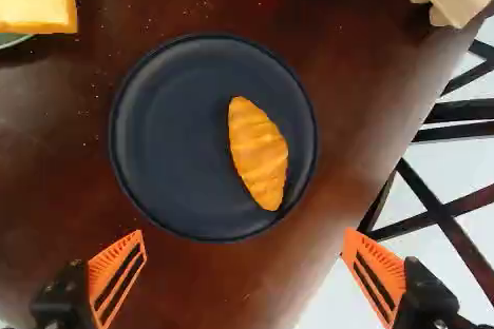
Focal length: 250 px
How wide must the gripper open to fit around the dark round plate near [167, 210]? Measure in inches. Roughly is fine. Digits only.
10

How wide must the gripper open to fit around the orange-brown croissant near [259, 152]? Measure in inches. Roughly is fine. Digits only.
3

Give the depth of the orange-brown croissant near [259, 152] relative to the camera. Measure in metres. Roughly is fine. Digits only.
0.29

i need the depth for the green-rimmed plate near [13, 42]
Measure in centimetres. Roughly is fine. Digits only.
27

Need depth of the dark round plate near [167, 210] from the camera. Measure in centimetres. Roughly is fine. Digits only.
32

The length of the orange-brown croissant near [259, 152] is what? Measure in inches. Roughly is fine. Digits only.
5

